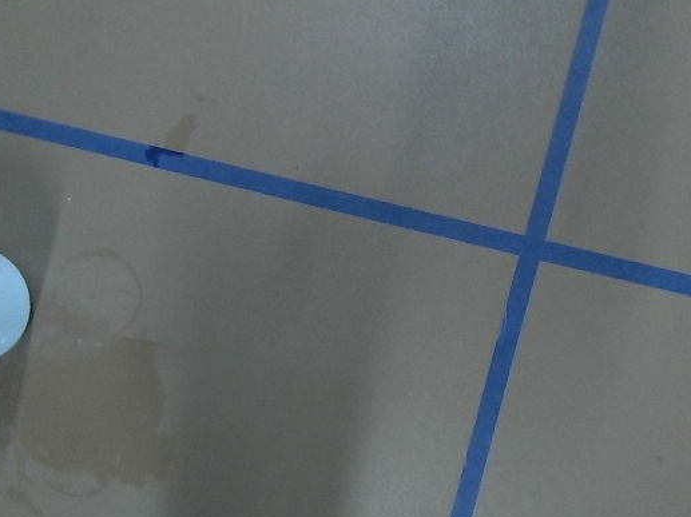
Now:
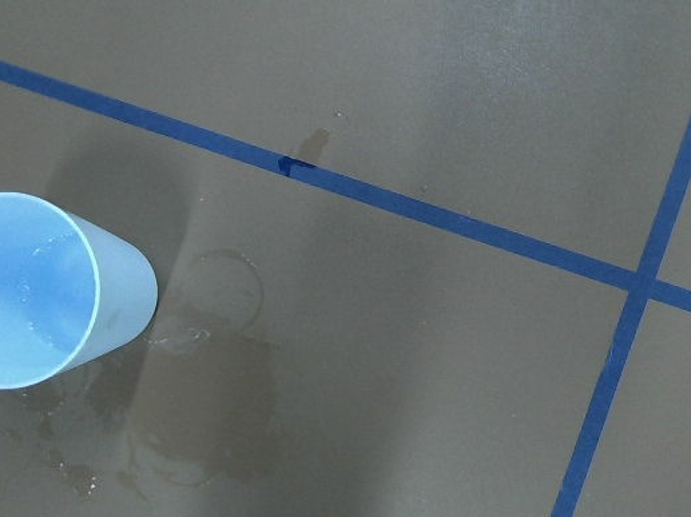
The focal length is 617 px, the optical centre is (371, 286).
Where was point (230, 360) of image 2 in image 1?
[114, 363]
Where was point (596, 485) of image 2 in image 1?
[502, 458]
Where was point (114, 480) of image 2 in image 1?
[6, 497]
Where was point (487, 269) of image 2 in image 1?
[371, 245]
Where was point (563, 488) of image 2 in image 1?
[468, 464]
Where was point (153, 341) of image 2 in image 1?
[31, 350]
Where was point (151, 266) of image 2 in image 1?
[20, 272]
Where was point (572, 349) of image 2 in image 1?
[466, 321]
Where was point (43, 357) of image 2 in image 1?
out of view
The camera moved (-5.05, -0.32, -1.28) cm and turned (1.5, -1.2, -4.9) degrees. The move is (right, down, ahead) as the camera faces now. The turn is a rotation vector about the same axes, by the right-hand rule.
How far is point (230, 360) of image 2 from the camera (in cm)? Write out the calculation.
Match in image 1: (114, 363)
Lens distortion: small
Without the rotation = (114, 363) rotated by (-1.5, 1.2, 4.9) degrees = (122, 357)
Disparity in x = 122 - 230 = -108 px
Pixels from centre = 122 - 371 = -249 px
Depth = (focal length * move right - pixels from centre * move ahead) / disparity = (617 * (-5.05) - (-249) * (-1.28)) / (-108) = (-3115.85 - 318.72) / (-108) = -3434.57 / (-108) = 31.8 cm
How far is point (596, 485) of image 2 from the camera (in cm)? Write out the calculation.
Match in image 1: (502, 458)
Lens distortion: small
Without the rotation = (502, 458) rotated by (-1.5, 1.2, 4.9) degrees = (501, 488)
Disparity in x = 501 - 596 = -95 px
Pixels from centre = 501 - 371 = 130 px
Depth = (focal length * move right - pixels from centre * move ahead) / disparity = (617 * (-5.05) - 130 * (-1.28)) / (-95) = (-3115.85 - (-166.4)) / (-95) = -2949.45 / (-95) = 31.0 cm
